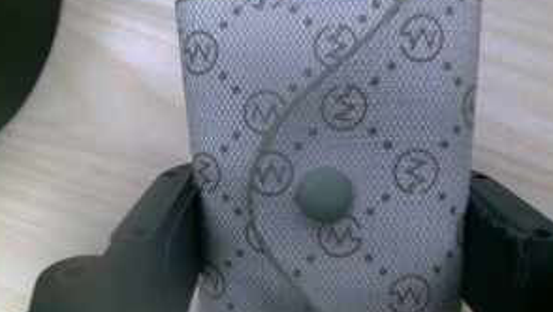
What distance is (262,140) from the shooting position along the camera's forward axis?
0.08 meters

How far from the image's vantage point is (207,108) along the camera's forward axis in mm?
80

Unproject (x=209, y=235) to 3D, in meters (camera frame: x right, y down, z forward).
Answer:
(-0.014, 0.017, 0.086)

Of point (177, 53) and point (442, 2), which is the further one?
point (177, 53)

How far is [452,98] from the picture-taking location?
0.07 meters

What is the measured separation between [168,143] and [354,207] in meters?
0.07

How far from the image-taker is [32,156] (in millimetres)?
139

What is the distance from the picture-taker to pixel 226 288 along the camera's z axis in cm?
8.5

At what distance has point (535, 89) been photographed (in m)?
0.12

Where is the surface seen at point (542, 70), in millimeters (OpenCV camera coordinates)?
(78, -25, 119)

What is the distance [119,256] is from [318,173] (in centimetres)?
3.8

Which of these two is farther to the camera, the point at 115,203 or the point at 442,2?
the point at 115,203

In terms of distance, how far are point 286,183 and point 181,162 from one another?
0.06m

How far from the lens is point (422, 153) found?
76mm

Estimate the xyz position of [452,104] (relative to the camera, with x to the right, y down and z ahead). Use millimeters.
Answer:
(32, -10, 75)

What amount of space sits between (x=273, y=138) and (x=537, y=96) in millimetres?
90

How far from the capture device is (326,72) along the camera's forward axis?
75 millimetres

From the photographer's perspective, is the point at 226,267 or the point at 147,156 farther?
the point at 147,156

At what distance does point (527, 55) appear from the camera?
11.9 centimetres

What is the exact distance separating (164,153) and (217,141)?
0.193 feet

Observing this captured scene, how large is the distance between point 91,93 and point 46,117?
1.8 centimetres
